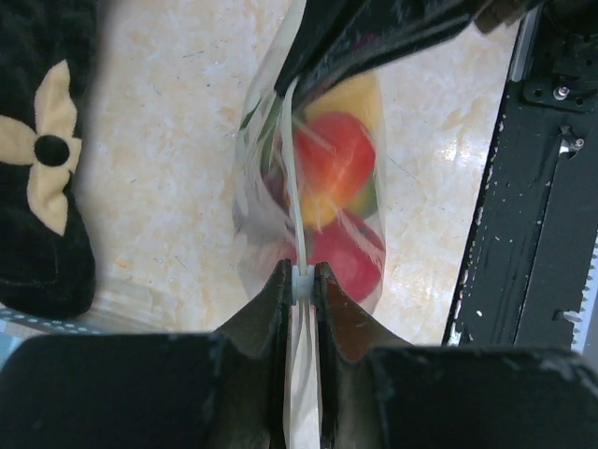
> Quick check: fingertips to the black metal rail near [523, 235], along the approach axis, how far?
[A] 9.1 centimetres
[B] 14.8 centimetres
B
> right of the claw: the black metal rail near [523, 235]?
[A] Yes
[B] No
A
